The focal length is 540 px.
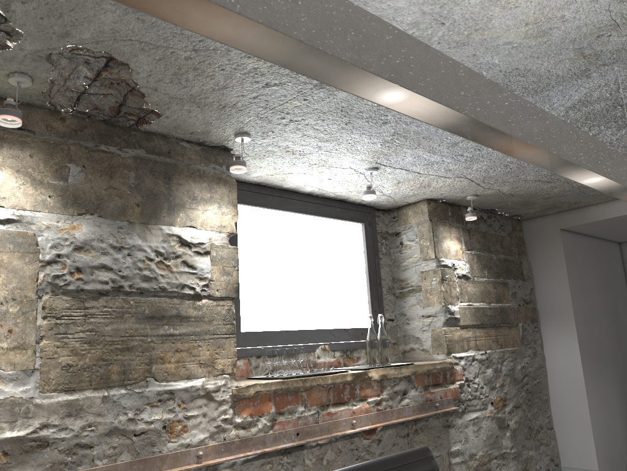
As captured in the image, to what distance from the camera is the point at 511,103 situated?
3.97 ft

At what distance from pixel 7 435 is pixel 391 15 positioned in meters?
1.77

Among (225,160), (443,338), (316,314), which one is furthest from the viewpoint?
(443,338)

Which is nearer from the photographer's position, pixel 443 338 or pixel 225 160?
pixel 225 160

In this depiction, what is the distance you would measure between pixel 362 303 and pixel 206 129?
1.75 meters

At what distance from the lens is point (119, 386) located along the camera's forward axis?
202cm

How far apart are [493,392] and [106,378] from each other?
2.73m

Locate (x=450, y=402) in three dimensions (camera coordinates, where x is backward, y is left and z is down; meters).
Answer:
(-3.35, -0.85, 1.03)

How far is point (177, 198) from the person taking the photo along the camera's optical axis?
2.34 metres

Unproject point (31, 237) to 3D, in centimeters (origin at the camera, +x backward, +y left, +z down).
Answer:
(-191, 99, 1)

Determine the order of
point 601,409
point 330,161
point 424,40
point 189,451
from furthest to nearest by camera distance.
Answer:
point 601,409
point 330,161
point 189,451
point 424,40

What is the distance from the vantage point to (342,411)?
2737mm

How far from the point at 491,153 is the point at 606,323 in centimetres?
268

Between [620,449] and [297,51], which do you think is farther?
[620,449]

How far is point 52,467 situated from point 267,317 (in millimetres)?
1408

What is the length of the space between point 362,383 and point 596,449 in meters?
2.35

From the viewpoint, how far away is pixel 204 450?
2168 millimetres

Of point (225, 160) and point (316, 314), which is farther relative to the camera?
point (316, 314)

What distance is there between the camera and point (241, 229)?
304 cm

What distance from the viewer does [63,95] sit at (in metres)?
1.97

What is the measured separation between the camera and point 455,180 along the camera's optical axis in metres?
3.33

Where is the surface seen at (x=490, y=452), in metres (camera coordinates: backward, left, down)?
(-3.58, -1.17, 1.43)

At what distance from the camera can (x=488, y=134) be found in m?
1.17
